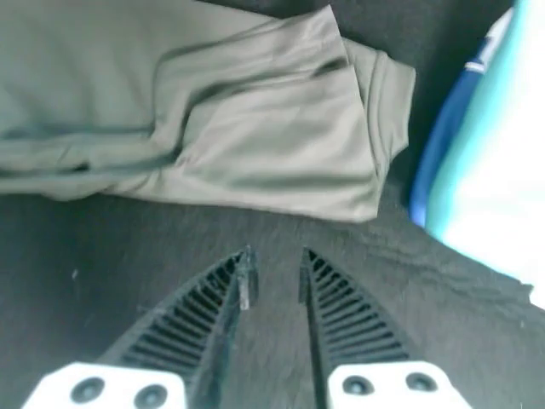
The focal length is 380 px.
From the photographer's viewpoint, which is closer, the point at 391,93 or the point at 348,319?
the point at 348,319

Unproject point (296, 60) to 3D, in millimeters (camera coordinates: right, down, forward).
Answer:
(9, -93, 248)

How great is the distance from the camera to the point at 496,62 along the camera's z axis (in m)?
0.218

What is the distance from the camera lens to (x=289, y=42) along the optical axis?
9.75 inches

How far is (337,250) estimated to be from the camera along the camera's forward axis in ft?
0.900

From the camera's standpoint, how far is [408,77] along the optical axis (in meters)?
0.245

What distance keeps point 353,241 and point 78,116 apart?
0.659 feet

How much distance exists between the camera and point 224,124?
24.2 centimetres

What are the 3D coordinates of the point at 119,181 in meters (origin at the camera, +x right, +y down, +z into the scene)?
(-0.104, -0.015, 0.246)

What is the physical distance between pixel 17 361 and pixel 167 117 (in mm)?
202

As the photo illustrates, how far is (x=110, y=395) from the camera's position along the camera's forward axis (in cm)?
7.1

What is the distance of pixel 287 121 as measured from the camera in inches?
9.68

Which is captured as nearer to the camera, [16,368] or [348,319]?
[348,319]

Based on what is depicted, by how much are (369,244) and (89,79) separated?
0.215 m

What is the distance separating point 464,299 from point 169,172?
231 mm

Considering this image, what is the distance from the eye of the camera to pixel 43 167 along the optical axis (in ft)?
0.788
